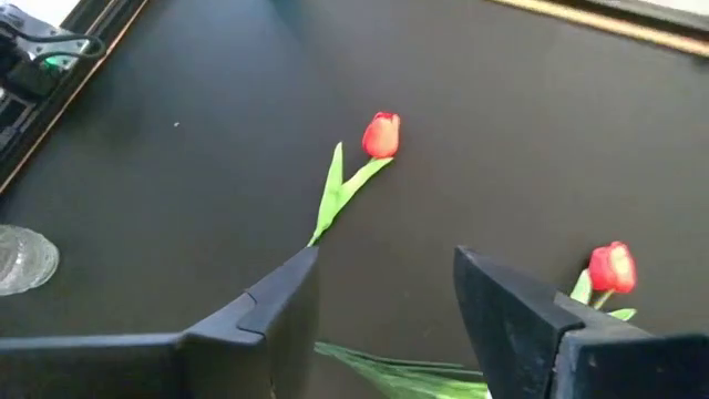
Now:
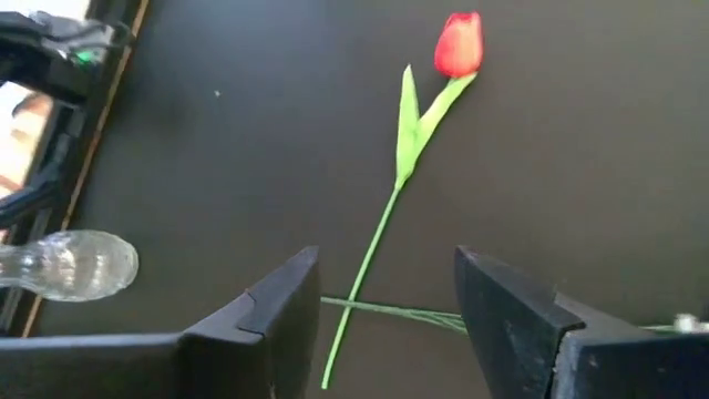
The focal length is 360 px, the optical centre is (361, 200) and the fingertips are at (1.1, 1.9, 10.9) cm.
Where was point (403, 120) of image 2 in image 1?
[330, 182]
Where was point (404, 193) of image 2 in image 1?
[321, 240]
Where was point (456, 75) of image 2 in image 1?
[377, 156]
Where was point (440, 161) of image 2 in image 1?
[356, 219]
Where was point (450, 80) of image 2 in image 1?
[372, 158]
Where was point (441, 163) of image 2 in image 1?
[357, 220]
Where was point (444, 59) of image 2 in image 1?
[369, 144]
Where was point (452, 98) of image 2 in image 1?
[372, 172]
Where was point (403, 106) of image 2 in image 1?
[331, 172]
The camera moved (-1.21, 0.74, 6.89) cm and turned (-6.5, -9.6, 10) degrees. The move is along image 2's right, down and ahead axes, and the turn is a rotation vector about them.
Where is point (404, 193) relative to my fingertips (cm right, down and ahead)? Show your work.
Same point in image 1: (321, 240)
Lens distortion: small
Corrected for the turn = (321, 240) rotated by (6.5, 9.6, -10) degrees = (385, 200)
Disparity in x = 385 - 404 = -19 px
Pixels from centre = 385 - 361 = 24 px
Depth = (focal length * move right - pixels from centre * move ahead) / disparity = (360 * (-1.21) - 24 * 6.89) / (-19) = (-435.6 - 165.36) / (-19) = -600.96 / (-19) = 31.6 cm
Right of the camera = (x - centre x) * depth / focal length = (404 - 361) * 31.6 / 360 = 3.8 cm
Down from the camera = (y - centre y) * depth / focal length = (193 - 200) * 31.6 / 360 = -0.6 cm
From the fingertips = (right, down, depth) - fingertips = (3.8, -0.6, 31.6) - (1.1, 1.9, 10.9) = (2.7, -2.5, 20.7) cm
Between the fingers? no
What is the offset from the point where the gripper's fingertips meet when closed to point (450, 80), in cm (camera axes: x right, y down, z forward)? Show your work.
Same point in image 1: (372, 158)
Lens distortion: small
Corrected for the turn = (372, 158) rotated by (6.5, 9.6, -10) degrees = (422, 108)
Disparity in x = 422 - 450 = -28 px
Pixels from centre = 422 - 361 = 61 px
Depth = (focal length * move right - pixels from centre * move ahead) / disparity = (360 * (-1.21) - 61 * 6.89) / (-28) = (-435.6 - 420.29) / (-28) = -855.89 / (-28) = 30.6 cm
Right of the camera = (x - centre x) * depth / focal length = (450 - 361) * 30.6 / 360 = 7.6 cm
Down from the camera = (y - centre y) * depth / focal length = (80 - 200) * 30.6 / 360 = -10.2 cm
From the fingertips = (right, down, depth) - fingertips = (7.6, -10.2, 30.6) - (1.1, 1.9, 10.9) = (6.5, -12.1, 19.7) cm
Between the fingers? no
